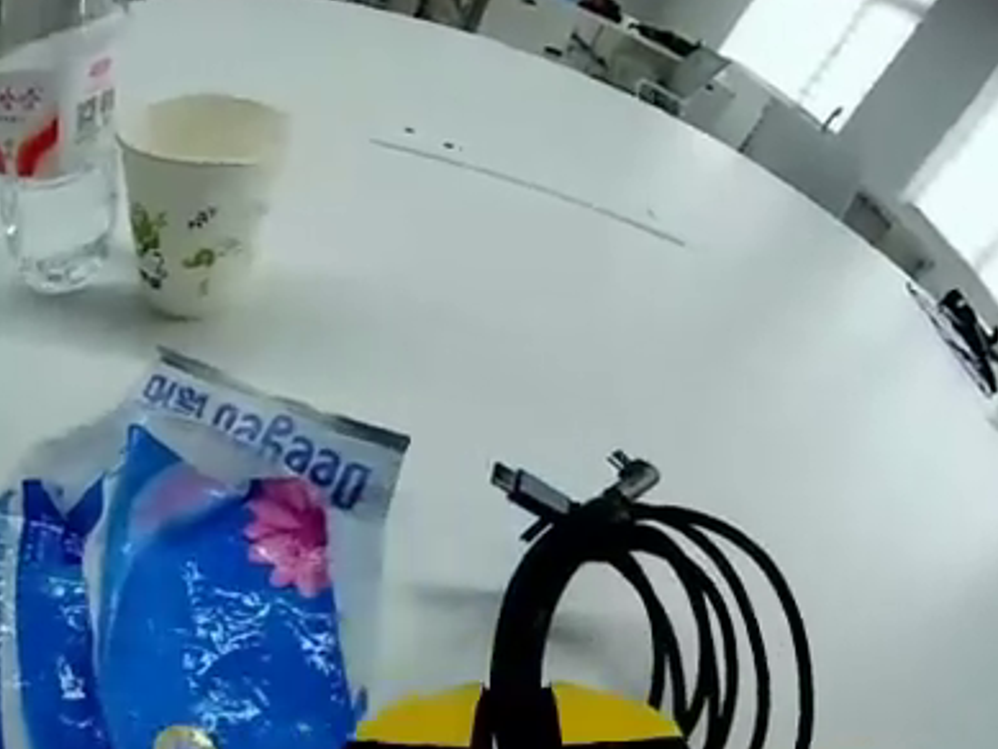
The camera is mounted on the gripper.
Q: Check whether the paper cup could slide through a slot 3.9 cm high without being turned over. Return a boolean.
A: false
